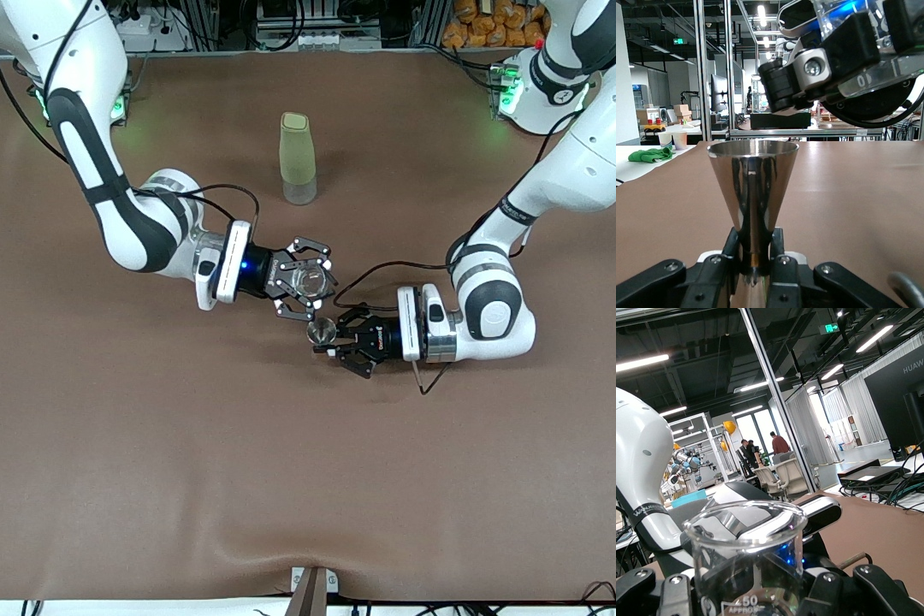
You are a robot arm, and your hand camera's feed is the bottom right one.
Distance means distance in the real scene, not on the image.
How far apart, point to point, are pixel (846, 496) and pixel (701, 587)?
103.8cm
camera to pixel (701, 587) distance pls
9.8cm
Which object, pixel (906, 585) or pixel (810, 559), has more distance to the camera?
pixel (906, 585)
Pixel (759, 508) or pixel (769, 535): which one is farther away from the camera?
pixel (759, 508)
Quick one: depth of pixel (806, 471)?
135.0cm
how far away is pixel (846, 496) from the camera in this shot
106.8cm
